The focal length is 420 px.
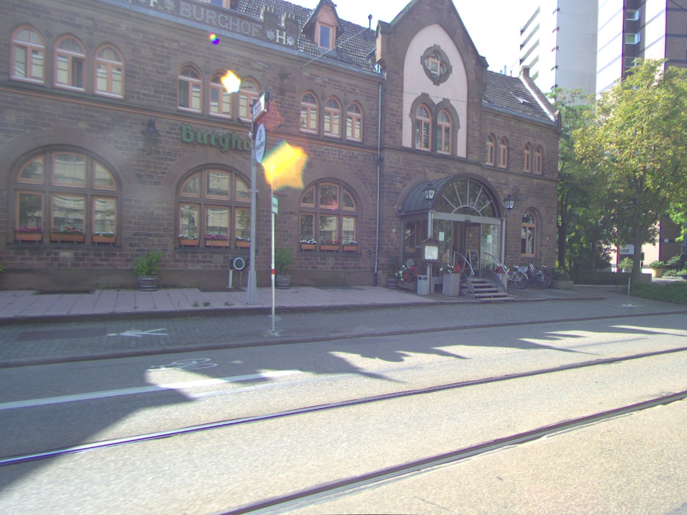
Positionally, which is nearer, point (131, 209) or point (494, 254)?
point (131, 209)

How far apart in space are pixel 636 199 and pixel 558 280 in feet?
17.3

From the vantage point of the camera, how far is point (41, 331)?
316 inches

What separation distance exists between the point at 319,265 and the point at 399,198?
416cm

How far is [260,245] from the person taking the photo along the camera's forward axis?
1473 centimetres

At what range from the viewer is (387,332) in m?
9.18

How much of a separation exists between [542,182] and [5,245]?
70.5ft

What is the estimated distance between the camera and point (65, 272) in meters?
12.3

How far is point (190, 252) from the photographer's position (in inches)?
541

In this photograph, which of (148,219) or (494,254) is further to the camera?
(494,254)

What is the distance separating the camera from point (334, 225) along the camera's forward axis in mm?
16207

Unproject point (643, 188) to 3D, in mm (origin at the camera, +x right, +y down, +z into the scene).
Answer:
(15236, -3385, 20400)

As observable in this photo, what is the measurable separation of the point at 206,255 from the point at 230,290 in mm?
1717

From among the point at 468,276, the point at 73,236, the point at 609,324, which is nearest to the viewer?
the point at 609,324

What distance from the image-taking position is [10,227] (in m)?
12.0

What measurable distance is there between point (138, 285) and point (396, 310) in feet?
24.3

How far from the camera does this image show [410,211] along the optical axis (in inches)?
617

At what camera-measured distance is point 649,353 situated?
672 cm

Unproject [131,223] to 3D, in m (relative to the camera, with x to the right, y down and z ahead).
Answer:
(-6.25, -0.97, 13.01)

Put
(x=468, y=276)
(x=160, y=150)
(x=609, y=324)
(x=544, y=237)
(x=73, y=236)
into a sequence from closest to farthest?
1. (x=609, y=324)
2. (x=73, y=236)
3. (x=160, y=150)
4. (x=468, y=276)
5. (x=544, y=237)

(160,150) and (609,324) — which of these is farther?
(160,150)

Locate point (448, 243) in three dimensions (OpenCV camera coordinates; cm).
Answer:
(456, -58, 1809)

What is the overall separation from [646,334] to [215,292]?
36.2 ft
